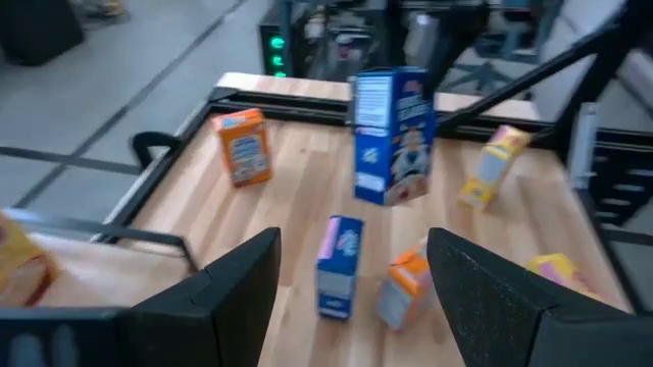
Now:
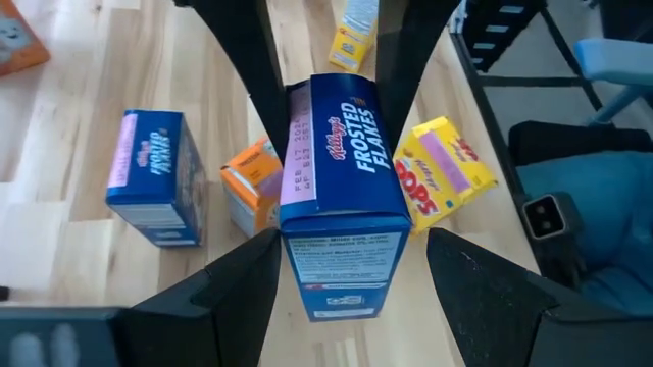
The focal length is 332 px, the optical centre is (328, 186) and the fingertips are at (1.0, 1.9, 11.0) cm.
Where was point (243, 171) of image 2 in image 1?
[406, 267]
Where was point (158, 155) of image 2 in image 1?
[349, 245]
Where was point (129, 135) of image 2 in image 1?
[333, 229]
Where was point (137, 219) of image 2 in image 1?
[323, 285]
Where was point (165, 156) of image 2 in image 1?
[353, 246]
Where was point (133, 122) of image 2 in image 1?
[337, 222]
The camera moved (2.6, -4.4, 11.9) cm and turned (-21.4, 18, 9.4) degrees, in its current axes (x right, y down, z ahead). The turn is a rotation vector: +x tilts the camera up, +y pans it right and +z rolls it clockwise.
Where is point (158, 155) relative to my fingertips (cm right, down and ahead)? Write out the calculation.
Match in image 1: (349, 245)
Lens distortion: small
Corrected for the turn = (349, 245) rotated by (21.4, -18, -9.4) degrees = (241, 124)
Disparity in x = 241 - 158 = 83 px
Pixels from centre = 241 - 328 = -87 px
Depth = (focal length * move right - pixels from centre * move ahead) / disparity = (332 * 2.6 - (-87) * 11.9) / 83 = (863.2 - (-1035.3)) / 83 = 1898.5 / 83 = 22.9 cm
Right of the camera = (x - centre x) * depth / focal length = (158 - 328) * 22.9 / 332 = -11.7 cm
Down from the camera = (y - centre y) * depth / focal length = (155 - 186) * 22.9 / 332 = -2.1 cm
From the fingertips = (right, down, depth) - fingertips = (-11.7, -2.1, 22.9) - (1.0, 1.9, 11.0) = (-12.7, -4.0, 11.9) cm
Between the fingers? no
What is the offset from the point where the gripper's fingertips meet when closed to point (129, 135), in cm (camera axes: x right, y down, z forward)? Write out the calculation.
Match in image 1: (333, 229)
Lens distortion: small
Corrected for the turn = (333, 229) rotated by (21.4, -18, -9.4) degrees = (221, 109)
Disparity in x = 221 - 129 = 92 px
Pixels from centre = 221 - 328 = -107 px
Depth = (focal length * move right - pixels from centre * move ahead) / disparity = (332 * 2.6 - (-107) * 11.9) / 92 = (863.2 - (-1273.3)) / 92 = 2136.5 / 92 = 23.2 cm
Right of the camera: about -14.1 cm
Down from the camera: about -3.6 cm
From the fingertips = (right, down, depth) - fingertips = (-14.1, -3.6, 23.2) - (1.0, 1.9, 11.0) = (-15.1, -5.5, 12.2) cm
Between the fingers? no
